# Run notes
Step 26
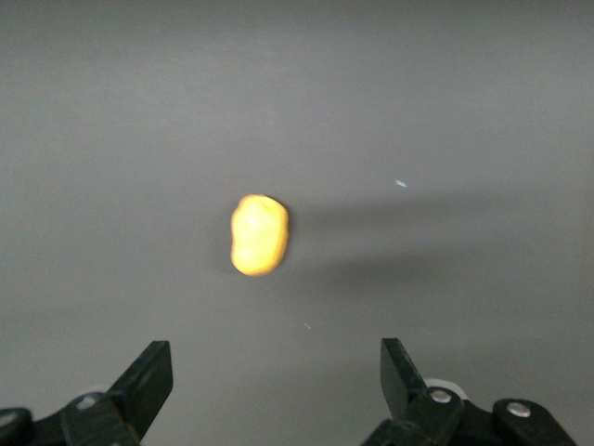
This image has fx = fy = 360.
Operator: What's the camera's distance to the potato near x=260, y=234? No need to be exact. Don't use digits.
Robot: forty centimetres
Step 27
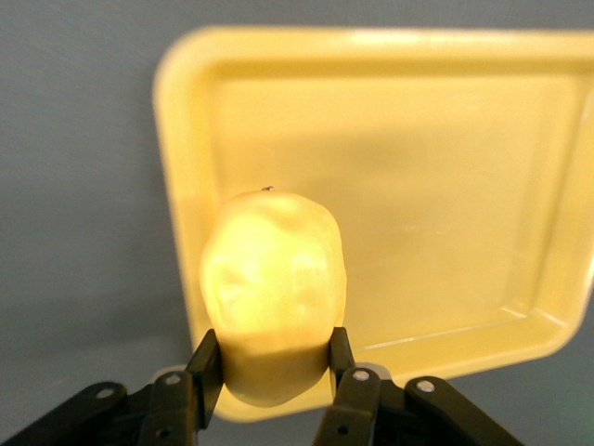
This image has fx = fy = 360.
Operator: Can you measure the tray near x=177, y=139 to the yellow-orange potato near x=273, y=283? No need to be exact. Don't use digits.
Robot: eleven centimetres
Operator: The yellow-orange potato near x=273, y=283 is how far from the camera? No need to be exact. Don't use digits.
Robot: twelve centimetres
